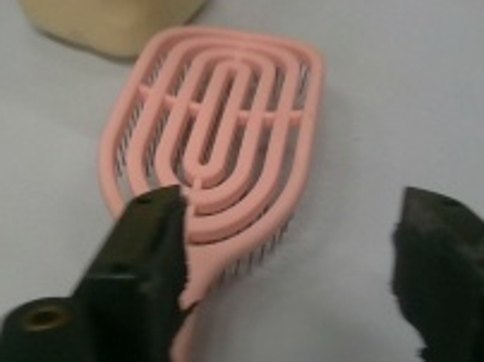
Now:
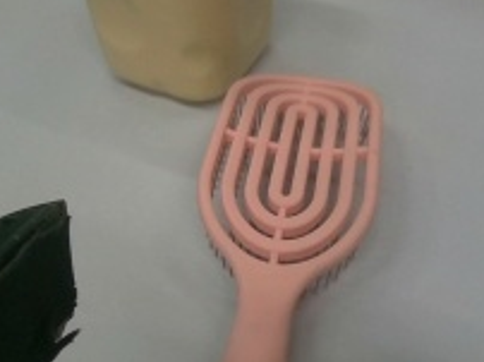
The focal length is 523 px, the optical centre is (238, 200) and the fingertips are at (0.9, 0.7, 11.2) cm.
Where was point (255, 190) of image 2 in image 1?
[167, 157]
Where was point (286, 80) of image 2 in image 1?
[219, 33]
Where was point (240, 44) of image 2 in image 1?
out of view
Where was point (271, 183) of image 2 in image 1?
[188, 150]
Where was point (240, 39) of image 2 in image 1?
out of view
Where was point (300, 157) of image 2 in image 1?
[225, 120]
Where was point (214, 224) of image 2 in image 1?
[114, 195]
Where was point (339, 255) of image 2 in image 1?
[259, 234]
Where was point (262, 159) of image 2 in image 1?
[179, 122]
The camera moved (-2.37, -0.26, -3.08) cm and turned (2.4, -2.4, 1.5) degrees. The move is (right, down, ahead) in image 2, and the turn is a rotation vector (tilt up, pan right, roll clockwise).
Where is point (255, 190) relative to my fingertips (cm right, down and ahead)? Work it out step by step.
Match in image 1: (167, 157)
Lens distortion: small
Corrected for the turn = (167, 157) rotated by (-2.4, 2.4, -1.5) degrees = (189, 181)
Shift in x = 189 - 255 = -66 px
Pixels from centre = 189 - 238 = -49 px
Depth = (focal length × move right - pixels from centre × move ahead) / shift = (523 × (-2.37) - (-49) × (-3.08)) / (-66) = (-1239.51 - 150.92) / (-66) = -1390.43 / (-66) = 21.1 cm
Right of the camera = (x - centre x) × depth / focal length = (255 - 238) × 21.1 / 523 = 0.7 cm
Down from the camera = (y - centre y) × depth / focal length = (190 - 200) × 21.1 / 523 = -0.4 cm
From the fingertips = (right, down, depth) - fingertips = (0.7, -0.4, 21.1) - (0.9, 0.7, 11.2) = (-0.2, -1.1, 9.9) cm
Would closing now pinch that exact spot? no
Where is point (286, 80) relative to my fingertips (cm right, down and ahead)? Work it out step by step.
Match in image 1: (219, 33)
Lens distortion: small
Corrected for the turn = (219, 33) rotated by (-2.4, 2.4, -1.5) degrees = (237, 57)
Shift in x = 237 - 286 = -49 px
Pixels from centre = 237 - 238 = -1 px
Depth = (focal length × move right - pixels from centre × move ahead) / shift = (523 × (-2.37) - (-1) × (-3.08)) / (-49) = (-1239.51 - 3.08) / (-49) = -1242.59 / (-49) = 25.4 cm
Right of the camera = (x - centre x) × depth / focal length = (286 - 238) × 25.4 / 523 = 2.3 cm
Down from the camera = (y - centre y) × depth / focal length = (80 - 200) × 25.4 / 523 = -5.8 cm
From the fingertips = (right, down, depth) - fingertips = (2.3, -5.8, 25.4) - (0.9, 0.7, 11.2) = (1.4, -6.5, 14.2) cm
Would closing now pinch that exact spot? no
